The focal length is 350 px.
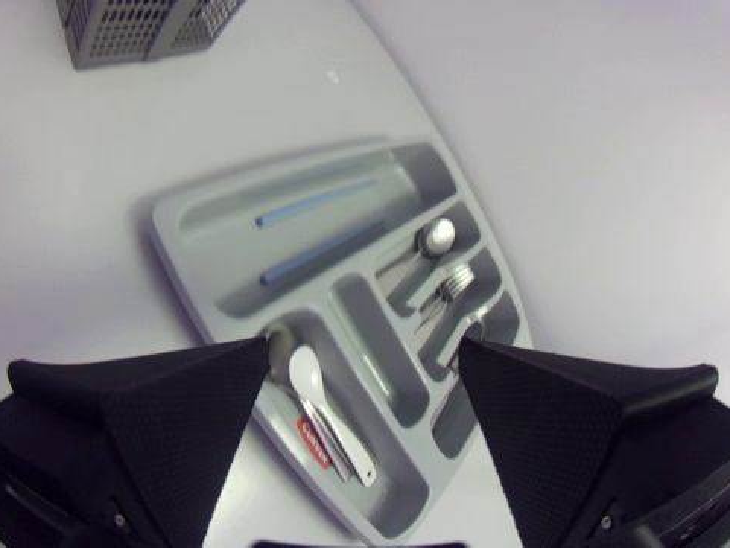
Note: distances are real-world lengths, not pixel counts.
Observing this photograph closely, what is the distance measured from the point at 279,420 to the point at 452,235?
31.7 cm

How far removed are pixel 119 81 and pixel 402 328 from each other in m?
0.295

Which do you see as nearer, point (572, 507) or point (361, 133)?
point (572, 507)

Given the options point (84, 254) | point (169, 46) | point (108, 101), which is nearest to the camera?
point (84, 254)

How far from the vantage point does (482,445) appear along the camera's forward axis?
1.237ft

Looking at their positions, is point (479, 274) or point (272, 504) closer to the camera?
point (272, 504)

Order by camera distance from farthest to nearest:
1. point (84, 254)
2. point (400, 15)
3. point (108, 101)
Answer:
point (400, 15) → point (108, 101) → point (84, 254)

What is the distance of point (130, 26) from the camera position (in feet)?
0.534

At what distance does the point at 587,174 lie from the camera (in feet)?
1.687

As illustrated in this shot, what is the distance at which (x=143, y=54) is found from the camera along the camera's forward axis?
0.198m

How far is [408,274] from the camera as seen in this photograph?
14.54 inches

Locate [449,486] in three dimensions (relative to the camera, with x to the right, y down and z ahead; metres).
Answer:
(0.088, 0.226, 0.309)

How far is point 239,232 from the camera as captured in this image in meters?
0.234

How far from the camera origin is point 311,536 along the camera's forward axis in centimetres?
18.7

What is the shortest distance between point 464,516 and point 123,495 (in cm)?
39.3

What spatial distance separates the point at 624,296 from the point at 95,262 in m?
0.783

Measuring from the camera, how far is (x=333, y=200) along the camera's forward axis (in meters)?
0.323

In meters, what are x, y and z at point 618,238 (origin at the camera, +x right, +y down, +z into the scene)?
(0.476, -0.061, 0.522)

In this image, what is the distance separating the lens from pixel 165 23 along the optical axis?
18.0 cm

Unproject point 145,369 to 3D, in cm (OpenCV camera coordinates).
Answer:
(-4.0, 1.8, 5.2)

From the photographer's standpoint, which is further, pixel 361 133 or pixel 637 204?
pixel 637 204

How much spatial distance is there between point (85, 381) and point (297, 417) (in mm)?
194

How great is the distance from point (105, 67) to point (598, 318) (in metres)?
0.846
